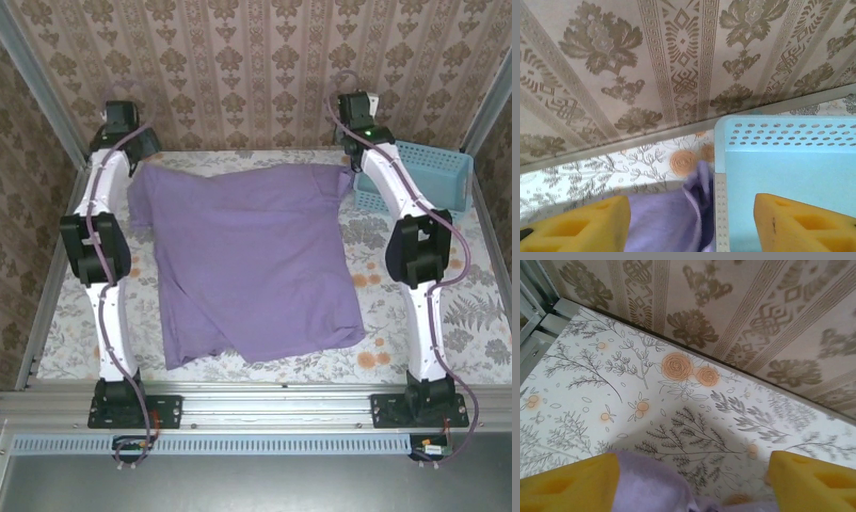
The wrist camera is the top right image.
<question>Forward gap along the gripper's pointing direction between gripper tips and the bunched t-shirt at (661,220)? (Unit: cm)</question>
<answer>10.9 centimeters forward.</answer>
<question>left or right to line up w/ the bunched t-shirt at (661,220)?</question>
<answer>Should be left.</answer>
